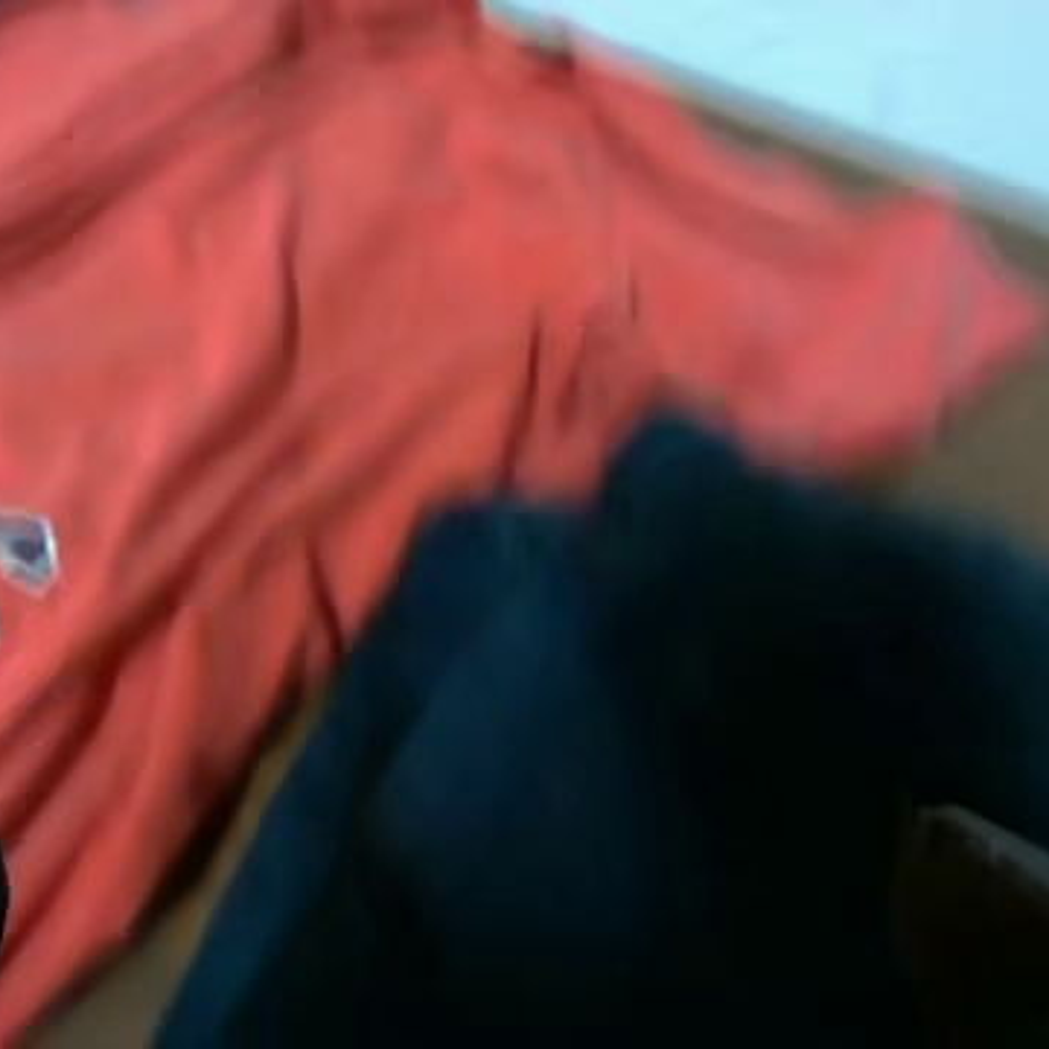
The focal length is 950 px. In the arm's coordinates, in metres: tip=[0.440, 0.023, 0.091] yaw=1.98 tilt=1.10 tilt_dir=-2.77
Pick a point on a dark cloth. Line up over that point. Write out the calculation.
Dark cloth: at (668, 683)
Where the gripper would land: (409, 1029)
Gap right in the picture ≈ 0.057 m
Gap up in the picture ≈ 0.072 m
Picture right, in the arm's axes = (cos(yaw), sin(yaw)) = (cos(1.98), sin(1.98)) = (-0.398, 0.917)
Picture up, in the arm's axes = (-sin(yaw), cos(yaw)) = (-0.917, -0.398)
Move = gap right × picture right + gap up × picture up = 0.057 × (-0.398, 0.917) + 0.072 × (-0.917, -0.398) = (-0.089, 0.024) m
New position = tip + move = (0.440, 0.023) + (-0.089, 0.024) = (0.351, 0.047) m
Length of the move = √((-0.089)² + 0.024²) = 0.092 m
Lined up to begin with (within 0.02 m)? 0.092 ≥ 0.02, so no
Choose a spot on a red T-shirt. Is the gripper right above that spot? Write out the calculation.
Red T-shirt: at (190, 281)
Where the gripper would land: (409, 1029)
Gap right in the picture ≈ -0.066 m
Gap up in the picture ≈ 0.179 m
Picture right, in the arm's axes = (cos(yaw), sin(yaw)) = (cos(1.98), sin(1.98)) = (-0.398, 0.917)
Picture up, in the arm's axes = (-sin(yaw), cos(yaw)) = (-0.917, -0.398)
Move = gap right × picture right + gap up × picture up = -0.066 × (-0.398, 0.917) + 0.179 × (-0.917, -0.398) = (-0.138, -0.132) m
New position = tip + move = (0.440, 0.023) + (-0.138, -0.132) = (0.302, -0.109) m
Length of the move = √((-0.138)² + (-0.132)²) = 0.191 m
Lined up (within 0.02 m)? 0.191 ≥ 0.02, so no
